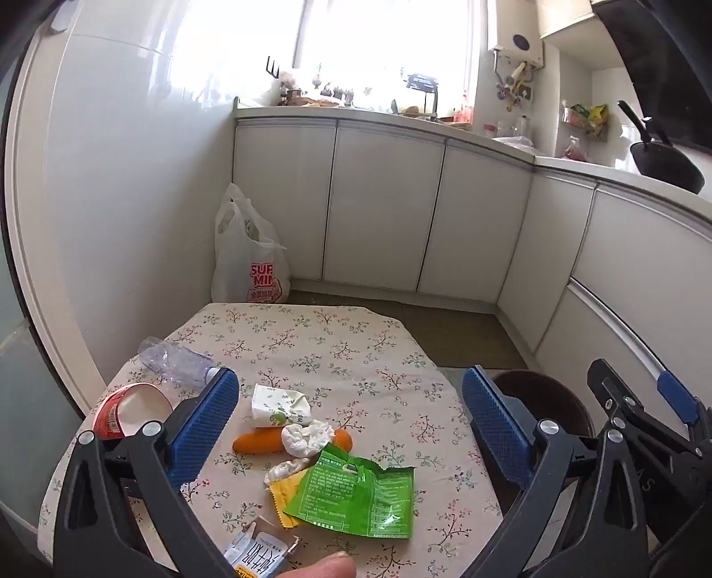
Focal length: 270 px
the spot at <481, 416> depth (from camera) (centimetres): 9.0
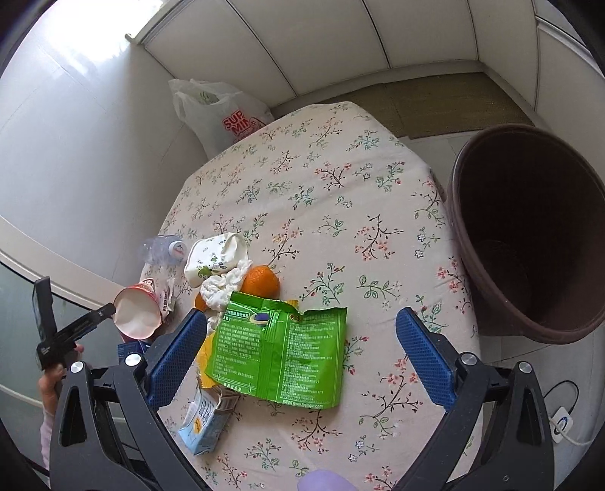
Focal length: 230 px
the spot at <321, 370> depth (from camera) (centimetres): 19.0
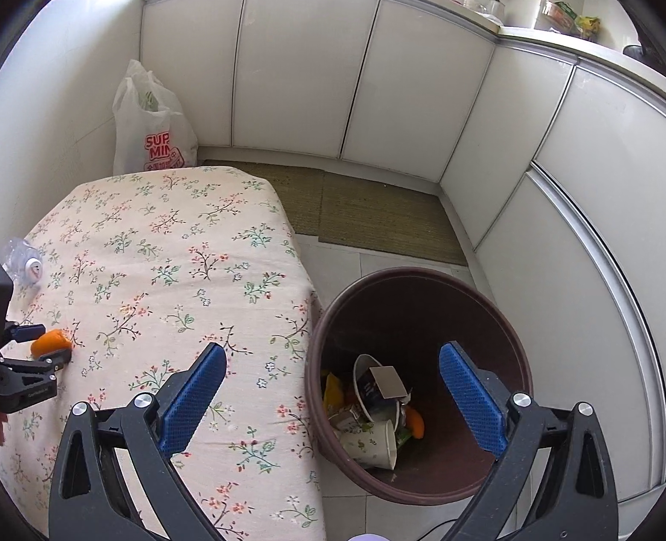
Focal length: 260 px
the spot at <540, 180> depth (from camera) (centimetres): 42.9
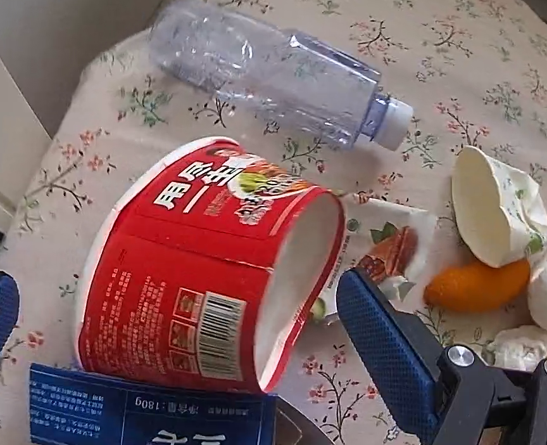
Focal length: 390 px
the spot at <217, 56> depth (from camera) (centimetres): 23.2
